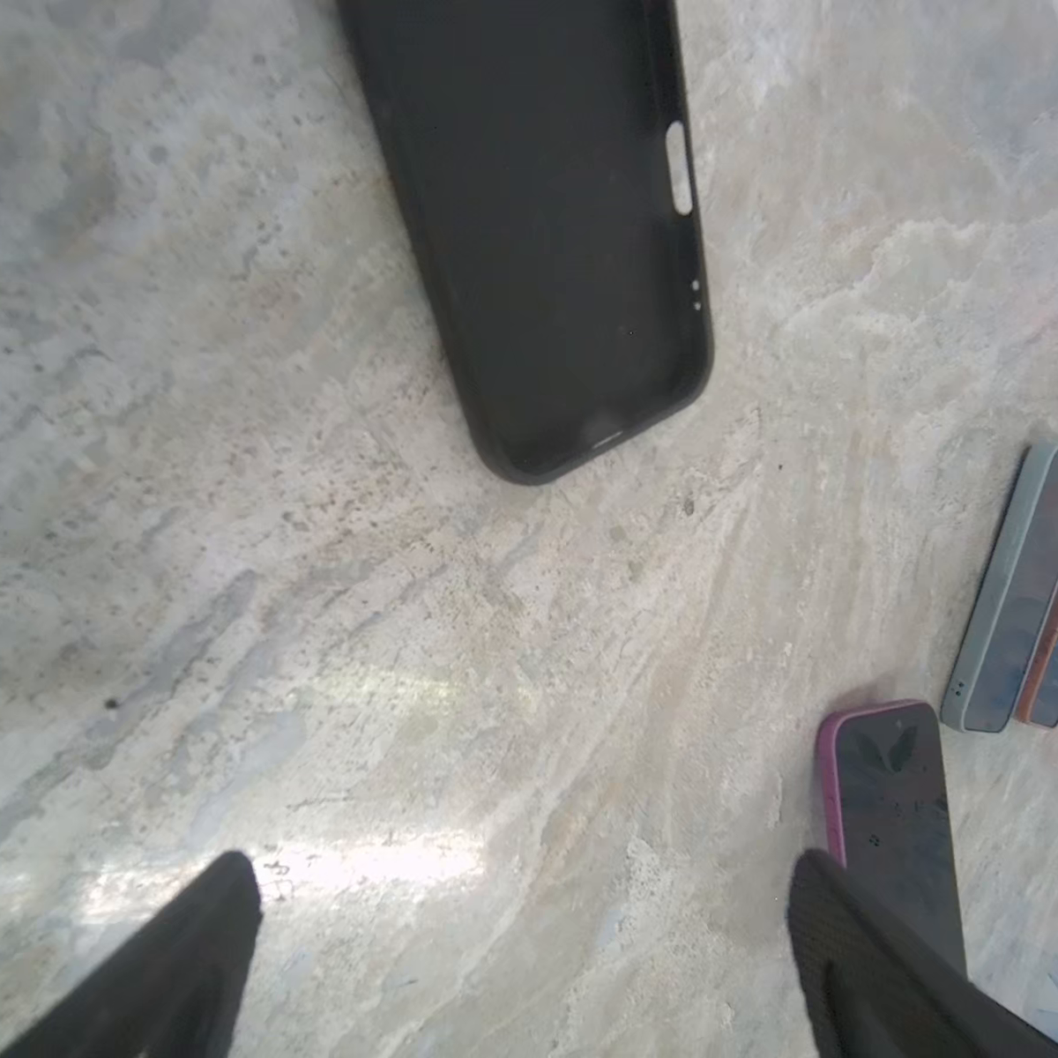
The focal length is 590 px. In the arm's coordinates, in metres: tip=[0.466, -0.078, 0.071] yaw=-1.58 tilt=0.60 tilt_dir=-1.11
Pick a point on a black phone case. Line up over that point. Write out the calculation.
Black phone case: pixel (523, 100)
Going straight down, the gripper lands at: (392, 724)
Gap right in the picture ~ 0.033 m
Gap up in the picture ~ 0.131 m
Picture right, in the arm's axes = (cos(yaw), sin(yaw)) = (cos(-1.58), sin(-1.58)) = (-0.009, -1.000)
Picture up, in the arm's axes = (-sin(yaw), cos(yaw)) = (1.000, -0.009)
Move = gap right * picture right + gap up * picture up = 0.033 * (-0.009, -1.000) + 0.131 * (1.000, -0.009) = (0.131, -0.034) m
New position = tip + move = (0.466, -0.078) + (0.131, -0.034) = (0.597, -0.112) m
Length of the move = sqrt(0.131**2 + (-0.034)**2) = 0.135 m
Lined up before the move (within 0.02 m)? 0.135 >= 0.02, so no
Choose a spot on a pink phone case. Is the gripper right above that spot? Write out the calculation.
Pink phone case: pixel (834, 721)
Going straight down, the gripper lands at: (392, 724)
Gap right in the picture ~ 0.188 m
Gap up in the picture ~ -0.050 m
Picture right, in the arm's axes = (cos(yaw), sin(yaw)) = (cos(-1.58), sin(-1.58)) = (-0.009, -1.000)
Picture up, in the arm's axes = (-sin(yaw), cos(yaw)) = (1.000, -0.009)
Move = gap right * picture right + gap up * picture up = 0.188 * (-0.009, -1.000) + (-0.050) * (1.000, -0.009) = (-0.052, -0.188) m
New position = tip + move = (0.466, -0.078) + (-0.052, -0.188) = (0.414, -0.266) m
Length of the move = sqrt((-0.052)**2 + (-0.188)**2) = 0.195 m
Lined up (within 0.02 m)? 0.195 >= 0.02, so no
